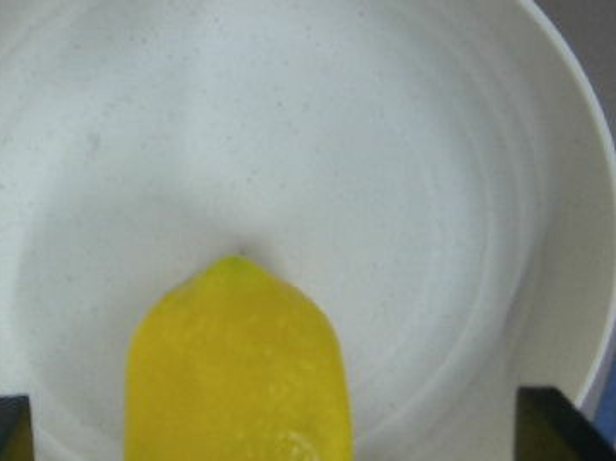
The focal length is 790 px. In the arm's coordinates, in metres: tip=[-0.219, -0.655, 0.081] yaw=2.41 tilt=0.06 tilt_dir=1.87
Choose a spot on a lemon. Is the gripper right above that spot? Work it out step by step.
Lemon: pixel (238, 414)
Where the gripper would land: (256, 359)
Error right in the picture ~ -0.004 m
Error up in the picture ~ -0.010 m
Picture right, in the arm's axes = (cos(yaw), sin(yaw)) = (cos(2.41), sin(2.41)) = (-0.744, 0.668)
Picture up, in the arm's axes = (-sin(yaw), cos(yaw)) = (-0.668, -0.744)
Move = error right * picture right + error up * picture up = -0.004 * (-0.744, 0.668) + (-0.010) * (-0.668, -0.744) = (0.010, 0.005) m
Target = tip + move = (-0.219, -0.655) + (0.010, 0.005) = (-0.209, -0.650) m
Distance to move = sqrt(0.010**2 + 0.005**2) = 0.011 m
Lined up (within 0.02 m)? 0.011 < 0.02, so yes
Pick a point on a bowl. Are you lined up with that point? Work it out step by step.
Bowl: pixel (284, 75)
Where the gripper would land: (256, 359)
Error right in the picture ~ 0.013 m
Error up in the picture ~ 0.062 m
Picture right, in the arm's axes = (cos(yaw), sin(yaw)) = (cos(2.41), sin(2.41)) = (-0.744, 0.668)
Picture up, in the arm's axes = (-sin(yaw), cos(yaw)) = (-0.668, -0.744)
Move = error right * picture right + error up * picture up = 0.013 * (-0.744, 0.668) + 0.062 * (-0.668, -0.744) = (-0.051, -0.037) m
Target = tip + move = (-0.219, -0.655) + (-0.051, -0.037) = (-0.270, -0.692) m
Distance to move = sqrt((-0.051)**2 + (-0.037)**2) = 0.063 m
Lined up (within 0.02 m)? 0.063 >= 0.02, so no
